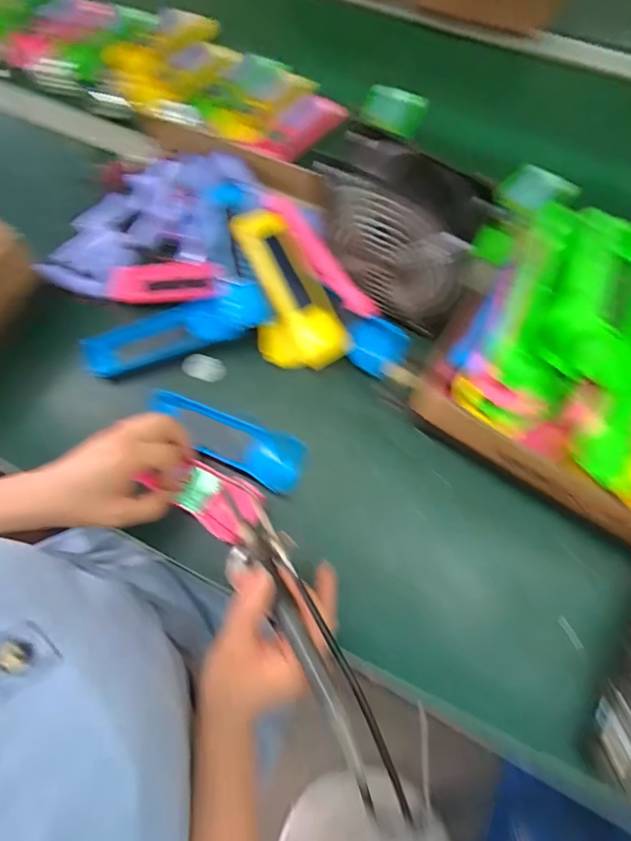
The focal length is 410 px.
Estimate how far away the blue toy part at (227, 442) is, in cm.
39.4
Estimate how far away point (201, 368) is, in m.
0.431
